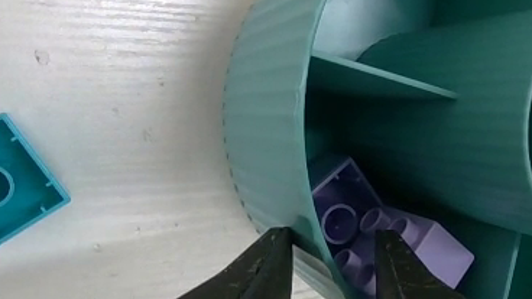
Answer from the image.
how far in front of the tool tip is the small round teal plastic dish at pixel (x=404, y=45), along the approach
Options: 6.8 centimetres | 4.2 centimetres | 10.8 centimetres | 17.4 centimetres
6.8 centimetres

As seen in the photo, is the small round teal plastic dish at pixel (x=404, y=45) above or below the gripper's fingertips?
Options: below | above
above

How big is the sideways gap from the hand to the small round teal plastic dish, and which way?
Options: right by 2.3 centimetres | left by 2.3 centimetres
right by 2.3 centimetres

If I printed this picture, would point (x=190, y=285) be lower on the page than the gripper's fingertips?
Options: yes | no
yes

